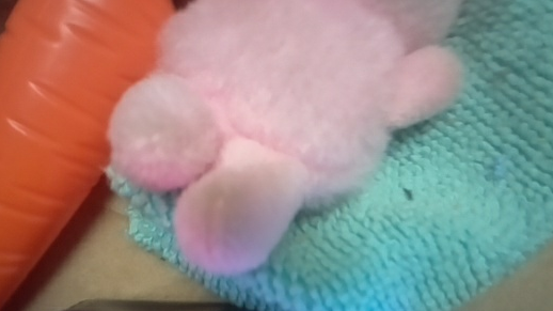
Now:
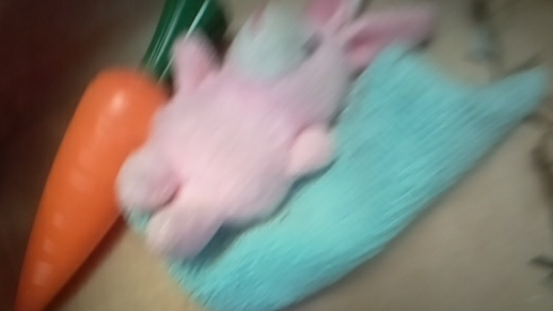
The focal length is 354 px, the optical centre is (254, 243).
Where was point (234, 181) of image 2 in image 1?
[318, 135]
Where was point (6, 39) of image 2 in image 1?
out of view
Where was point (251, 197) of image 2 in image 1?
[338, 167]
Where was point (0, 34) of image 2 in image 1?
out of view
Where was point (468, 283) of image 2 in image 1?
out of view
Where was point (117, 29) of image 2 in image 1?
out of view
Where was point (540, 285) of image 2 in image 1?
out of view
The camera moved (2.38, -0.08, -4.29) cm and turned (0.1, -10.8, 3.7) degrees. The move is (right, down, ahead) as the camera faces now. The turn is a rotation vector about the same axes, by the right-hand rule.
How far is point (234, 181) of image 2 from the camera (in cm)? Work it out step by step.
In image 1: (318, 135)
Lens distortion: small
Without the rotation = (318, 135) rotated by (-0.1, 10.8, -3.7) degrees = (382, 124)
Disparity in x = 382 - 234 = 148 px
Pixels from centre = 382 - 254 = 128 px
Depth = (focal length × move right - pixels from centre × move ahead) / disparity = (354 × 2.38 - 128 × (-4.29)) / 148 = (842.52 - (-549.12)) / 148 = 1391.64 / 148 = 9.4 cm
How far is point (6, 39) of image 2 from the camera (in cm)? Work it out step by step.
In image 1: out of view, so can't triangulate
Estimated depth ≈ 10.8 cm
